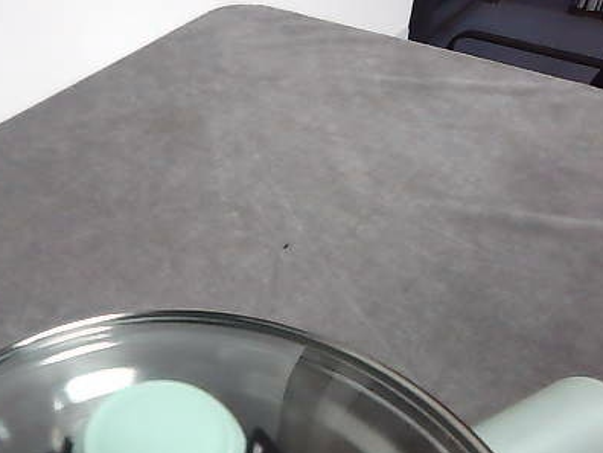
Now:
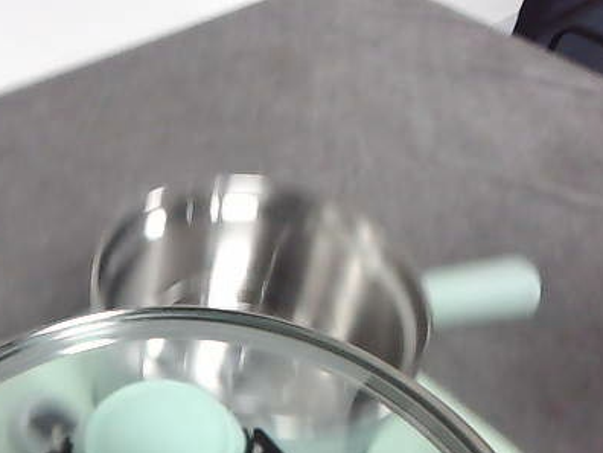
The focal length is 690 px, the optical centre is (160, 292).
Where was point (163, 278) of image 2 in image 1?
out of view
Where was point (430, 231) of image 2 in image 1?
[400, 305]
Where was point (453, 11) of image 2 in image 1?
[350, 30]
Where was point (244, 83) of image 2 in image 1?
[126, 154]
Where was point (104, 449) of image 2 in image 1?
moved
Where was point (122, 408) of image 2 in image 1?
moved
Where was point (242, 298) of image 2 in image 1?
out of view
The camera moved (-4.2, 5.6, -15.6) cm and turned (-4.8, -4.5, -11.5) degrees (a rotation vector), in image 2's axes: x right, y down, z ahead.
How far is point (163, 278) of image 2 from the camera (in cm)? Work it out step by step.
Match in image 1: out of view, so can't triangulate
Estimated depth ≈ 35.9 cm
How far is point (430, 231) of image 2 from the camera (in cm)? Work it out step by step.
Match in image 1: (400, 305)
Lens distortion: small
Without the rotation = (400, 305) rotated by (4.8, 4.5, 11.5) degrees = (460, 302)
Shift in y = 302 - 231 = 71 px
Pixels from centre = 302 - 292 = 10 px
Depth = (focal length · move down - pixels from centre · move ahead) / shift = (690 · 5.6 - 10 · (-15.6)) / 71 = (3864 - (-156)) / 71 = 4020 / 71 = 56.6 cm
